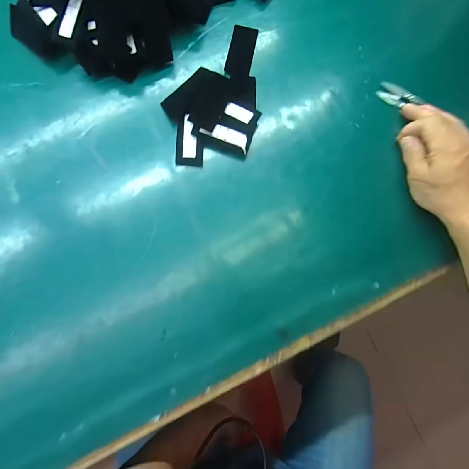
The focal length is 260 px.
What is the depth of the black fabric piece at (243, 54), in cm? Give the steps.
Edges: (245, 26), (234, 77)
Physical span ≈ 7.1 cm
Span in the image = √((245 - 234)² + (77 - 26)²) = 52 px
Distance from the camera = focal length · physical span / span in the image = 260 · 7.1 / 52 = 35.5 cm
